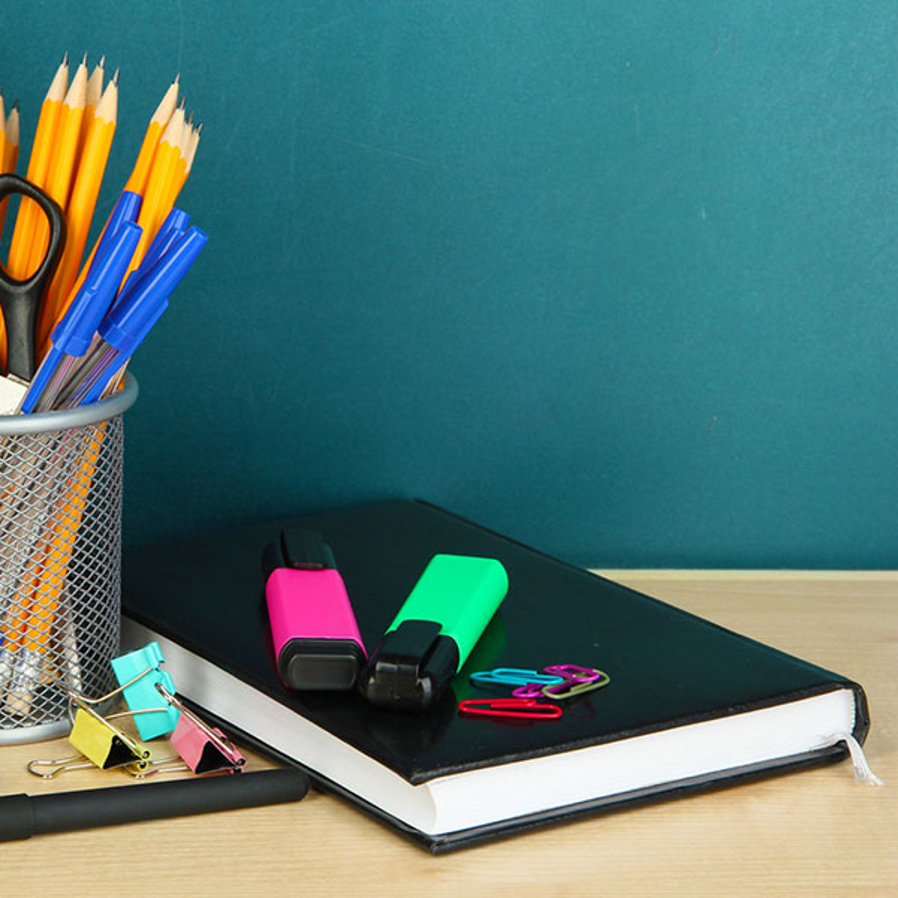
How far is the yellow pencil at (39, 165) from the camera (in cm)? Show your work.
Edges: (64, 55), (28, 275)
True size across the line of sight ~ 6.4 cm
Size in the image = sqrt((64 - 28)**2 + (275 - 55)**2) = 223 px
Focal length ~ 3520 px
Depth = focal length * true size / size in the image = 3520 * 6.4 / 223 = 101.0 cm
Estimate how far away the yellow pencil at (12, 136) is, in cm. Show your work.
Edges: (14, 103), (12, 172)
True size across the line of sight ~ 2.0 cm
Size in the image = sqrt((14 - 12)**2 + (172 - 103)**2) = 69 px
Depth = focal length * true size / size in the image = 3520 * 2.0 / 69 = 102.0 cm
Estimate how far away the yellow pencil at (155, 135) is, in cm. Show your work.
Edges: (177, 77), (132, 192)
True size across the line of sight ~ 3.5 cm
Size in the image = sqrt((177 - 132)**2 + (192 - 77)**2) = 123 px
Depth = focal length * true size / size in the image = 3520 * 3.5 / 123 = 100.2 cm
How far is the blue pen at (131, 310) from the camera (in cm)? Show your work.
Edges: (196, 228), (70, 407)
True size across the line of sight ~ 6.1 cm
Size in the image = sqrt((196 - 70)**2 + (407 - 228)**2) = 219 px
Depth = focal length * true size / size in the image = 3520 * 6.1 / 219 = 98.0 cm
